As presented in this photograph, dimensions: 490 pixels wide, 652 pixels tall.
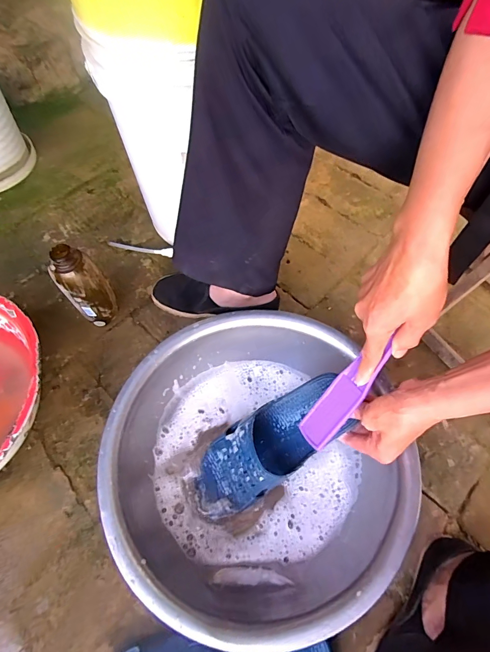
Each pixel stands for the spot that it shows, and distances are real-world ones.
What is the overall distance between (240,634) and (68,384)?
16.88 inches

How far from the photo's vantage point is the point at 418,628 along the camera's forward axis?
0.394 m

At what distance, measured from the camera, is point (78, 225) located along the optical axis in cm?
75.1

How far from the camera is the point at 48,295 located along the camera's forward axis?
671mm

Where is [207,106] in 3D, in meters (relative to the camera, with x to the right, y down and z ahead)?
(-0.039, -0.229, 0.371)

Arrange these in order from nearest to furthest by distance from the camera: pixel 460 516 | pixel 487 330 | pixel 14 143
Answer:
pixel 460 516 < pixel 487 330 < pixel 14 143

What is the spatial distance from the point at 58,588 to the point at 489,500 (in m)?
0.598

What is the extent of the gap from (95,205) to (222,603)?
2.468 feet

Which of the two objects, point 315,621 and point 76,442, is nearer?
point 315,621

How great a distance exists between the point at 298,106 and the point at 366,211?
51.7 cm

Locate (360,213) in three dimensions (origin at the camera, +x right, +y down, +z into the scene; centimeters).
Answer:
(25.4, -24.8, 78.4)

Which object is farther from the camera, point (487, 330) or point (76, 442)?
point (487, 330)

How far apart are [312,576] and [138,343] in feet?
1.420

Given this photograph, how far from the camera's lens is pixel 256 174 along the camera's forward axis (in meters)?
0.406

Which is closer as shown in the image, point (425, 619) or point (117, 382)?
point (425, 619)

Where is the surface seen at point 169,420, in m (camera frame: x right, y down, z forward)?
(-0.115, 0.145, 0.545)

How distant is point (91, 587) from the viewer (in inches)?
18.00

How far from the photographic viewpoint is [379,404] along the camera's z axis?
1.288 ft

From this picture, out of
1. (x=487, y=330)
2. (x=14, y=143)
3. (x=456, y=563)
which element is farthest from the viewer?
(x=14, y=143)

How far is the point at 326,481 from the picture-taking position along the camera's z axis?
1.655 ft

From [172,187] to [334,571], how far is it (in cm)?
59.3

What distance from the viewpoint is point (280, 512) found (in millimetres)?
487

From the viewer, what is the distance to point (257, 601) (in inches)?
15.48
